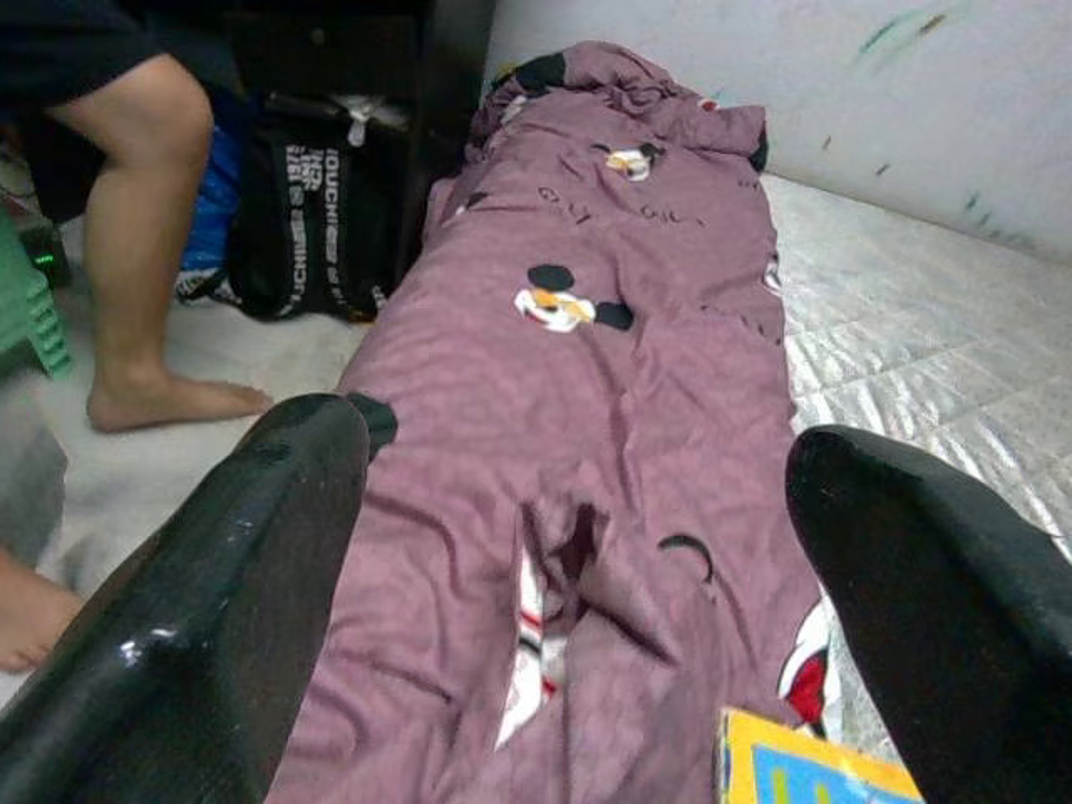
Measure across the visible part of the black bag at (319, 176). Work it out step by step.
Real size ≈ 37.0 cm
Edges: (305, 310), (327, 102)
Size in the image = √((327 - 305)² + (310 - 102)²) = 209 px
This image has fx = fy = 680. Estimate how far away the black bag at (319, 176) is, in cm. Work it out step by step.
Depth = focal length · real size / size in the image = 680 · 37.0 / 209 = 120.4 cm
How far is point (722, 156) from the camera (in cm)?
119.6
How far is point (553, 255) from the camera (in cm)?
82.6
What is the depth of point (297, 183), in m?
1.141
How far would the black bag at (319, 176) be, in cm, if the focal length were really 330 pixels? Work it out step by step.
Depth = focal length · real size / size in the image = 330 · 37.0 / 209 = 58.4 cm
